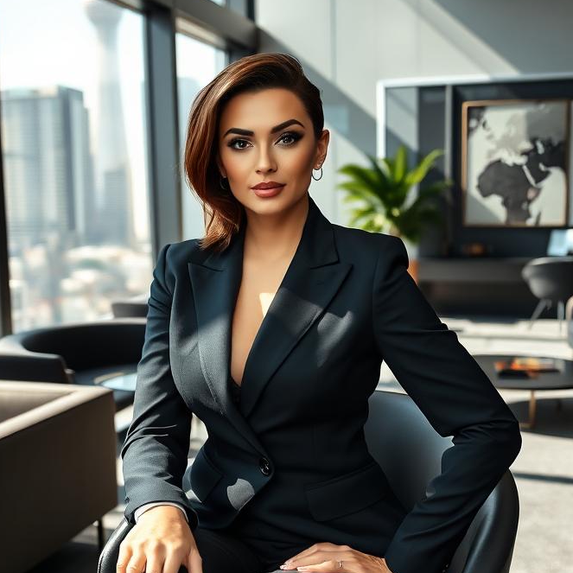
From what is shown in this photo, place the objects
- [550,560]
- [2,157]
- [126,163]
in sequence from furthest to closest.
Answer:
[126,163]
[2,157]
[550,560]

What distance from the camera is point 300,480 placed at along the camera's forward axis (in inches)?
58.2

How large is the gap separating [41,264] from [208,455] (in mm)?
4240

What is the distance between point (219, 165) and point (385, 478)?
65cm

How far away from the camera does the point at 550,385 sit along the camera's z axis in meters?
4.68

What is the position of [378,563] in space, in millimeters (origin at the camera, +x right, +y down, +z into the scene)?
(152, 454, 1404)

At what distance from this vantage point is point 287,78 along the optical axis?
1531 millimetres

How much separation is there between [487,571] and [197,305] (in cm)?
69

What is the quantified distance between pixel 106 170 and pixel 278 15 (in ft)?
14.7

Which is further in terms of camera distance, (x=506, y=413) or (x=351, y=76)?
(x=351, y=76)

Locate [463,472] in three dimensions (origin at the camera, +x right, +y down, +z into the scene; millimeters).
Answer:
(284, 298, 1379)

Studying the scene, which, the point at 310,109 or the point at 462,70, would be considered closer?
the point at 310,109

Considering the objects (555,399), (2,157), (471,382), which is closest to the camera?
(471,382)

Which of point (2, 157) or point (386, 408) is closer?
point (386, 408)

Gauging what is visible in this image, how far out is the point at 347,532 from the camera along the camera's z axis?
1470 millimetres

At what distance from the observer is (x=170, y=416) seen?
1618 mm

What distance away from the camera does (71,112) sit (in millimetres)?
5905

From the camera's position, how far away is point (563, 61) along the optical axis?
31.5ft

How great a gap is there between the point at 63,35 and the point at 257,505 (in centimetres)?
509

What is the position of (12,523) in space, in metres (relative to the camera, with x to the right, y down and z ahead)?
(-0.86, 0.74, 2.67)

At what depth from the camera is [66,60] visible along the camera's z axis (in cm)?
589

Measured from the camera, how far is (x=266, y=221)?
164 centimetres

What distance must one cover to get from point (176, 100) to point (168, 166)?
0.55m
